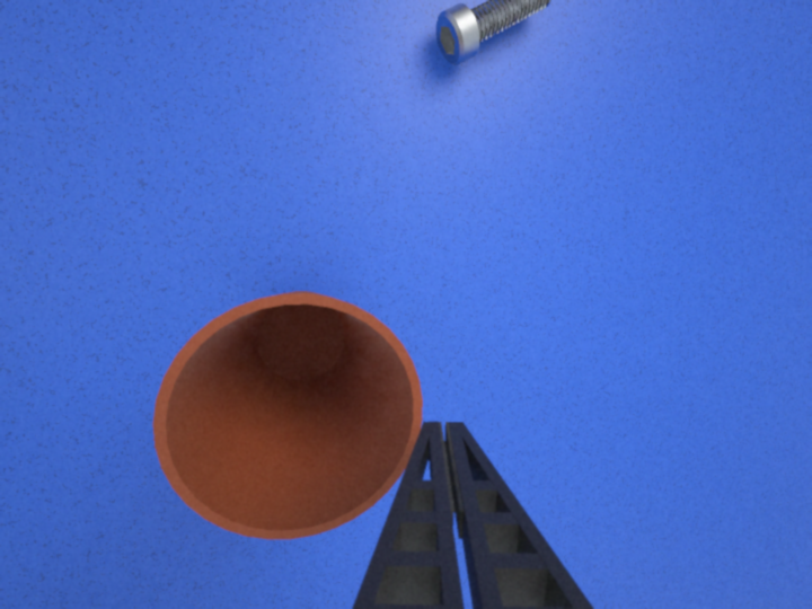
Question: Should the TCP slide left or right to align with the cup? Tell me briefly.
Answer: For the cup, it's left.

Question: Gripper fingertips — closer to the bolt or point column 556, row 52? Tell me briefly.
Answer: I'd say the bolt.

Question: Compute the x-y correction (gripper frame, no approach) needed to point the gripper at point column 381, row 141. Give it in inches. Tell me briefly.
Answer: Slide 1.0 inches left and 4.0 inches up.

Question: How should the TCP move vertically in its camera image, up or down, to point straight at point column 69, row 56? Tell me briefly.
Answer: Go up.

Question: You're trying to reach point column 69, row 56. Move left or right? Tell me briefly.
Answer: Left, as far as I can tell.

